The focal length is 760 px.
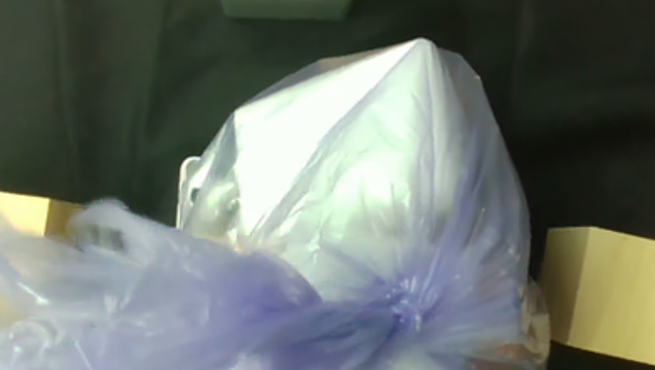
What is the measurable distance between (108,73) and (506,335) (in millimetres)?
269

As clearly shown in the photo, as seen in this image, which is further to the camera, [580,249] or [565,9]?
[565,9]

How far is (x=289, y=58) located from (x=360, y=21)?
45 mm

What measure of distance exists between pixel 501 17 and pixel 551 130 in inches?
2.73

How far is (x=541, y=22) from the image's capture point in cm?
43.3

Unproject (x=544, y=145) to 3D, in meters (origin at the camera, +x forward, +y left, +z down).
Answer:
(0.427, -0.121, -0.022)

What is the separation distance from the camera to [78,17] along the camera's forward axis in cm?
42.6

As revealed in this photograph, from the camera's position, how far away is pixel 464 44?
0.431m

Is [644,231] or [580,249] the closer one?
[580,249]

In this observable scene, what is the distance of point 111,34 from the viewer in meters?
0.426

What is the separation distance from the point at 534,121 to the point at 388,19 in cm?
10.0

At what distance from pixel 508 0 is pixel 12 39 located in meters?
0.278

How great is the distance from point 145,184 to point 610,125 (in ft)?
0.855

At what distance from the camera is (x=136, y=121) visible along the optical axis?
1.387 feet

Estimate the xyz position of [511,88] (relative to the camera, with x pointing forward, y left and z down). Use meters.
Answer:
(0.429, -0.103, -0.054)

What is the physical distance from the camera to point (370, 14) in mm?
430

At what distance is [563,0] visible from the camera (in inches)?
17.11

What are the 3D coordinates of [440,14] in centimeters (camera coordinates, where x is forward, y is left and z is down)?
(43.2, -6.4, -9.6)

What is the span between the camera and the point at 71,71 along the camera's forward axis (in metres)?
0.424

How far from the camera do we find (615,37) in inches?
17.03
